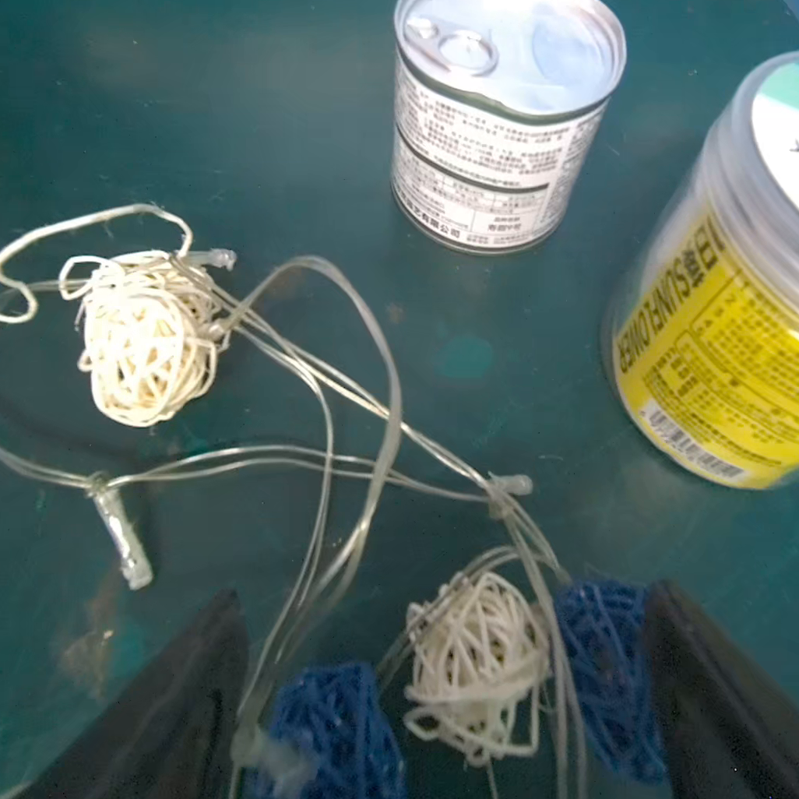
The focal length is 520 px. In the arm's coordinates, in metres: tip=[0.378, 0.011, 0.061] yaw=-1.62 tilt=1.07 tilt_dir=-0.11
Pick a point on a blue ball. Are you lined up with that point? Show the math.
Blue ball: at (336, 691)
Going straight down, the gripper lands at: (440, 650)
Error right in the picture ~ -0.023 m
Error up in the picture ~ -0.007 m
Picture right, in the arm's axes = (cos(yaw), sin(yaw)) = (cos(-1.62), sin(-1.62)) = (-0.049, -0.999)
Picture up, in the arm's axes = (-sin(yaw), cos(yaw)) = (0.999, -0.049)
Move = error right * picture right + error up * picture up = -0.023 * (-0.049, -0.999) + (-0.007) * (0.999, -0.049) = (-0.006, 0.023) m
New position = tip + move = (0.378, 0.011) + (-0.006, 0.023) = (0.372, 0.034) m
Distance to move = sqrt((-0.006)**2 + 0.023**2) = 0.024 m
Lined up (within 0.02 m)? 0.024 >= 0.02, so no
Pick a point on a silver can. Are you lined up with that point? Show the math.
Silver can: at (507, 42)
Going straight down, the gripper lands at: (440, 650)
Error right in the picture ~ 0.018 m
Error up in the picture ~ 0.165 m
Picture right, in the arm's axes = (cos(yaw), sin(yaw)) = (cos(-1.62), sin(-1.62)) = (-0.049, -0.999)
Picture up, in the arm's axes = (-sin(yaw), cos(yaw)) = (0.999, -0.049)
Move = error right * picture right + error up * picture up = 0.018 * (-0.049, -0.999) + 0.165 * (0.999, -0.049) = (0.164, -0.026) m
New position = tip + move = (0.378, 0.011) + (0.164, -0.026) = (0.542, -0.015) m
Distance to move = sqrt(0.164**2 + (-0.026)**2) = 0.166 m
Lined up (within 0.02 m)? 0.166 >= 0.02, so no
